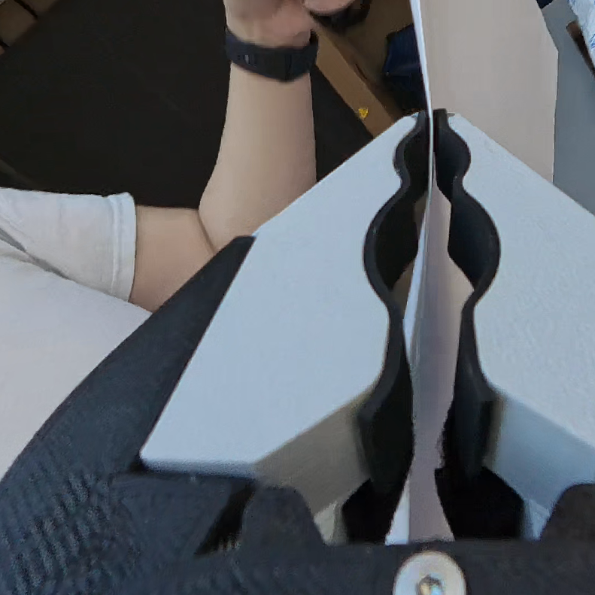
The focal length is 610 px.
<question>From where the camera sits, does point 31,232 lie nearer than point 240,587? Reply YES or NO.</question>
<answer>NO.</answer>
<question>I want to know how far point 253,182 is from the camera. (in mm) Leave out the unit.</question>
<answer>493</answer>
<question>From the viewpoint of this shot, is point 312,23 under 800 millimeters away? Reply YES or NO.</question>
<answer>YES.</answer>
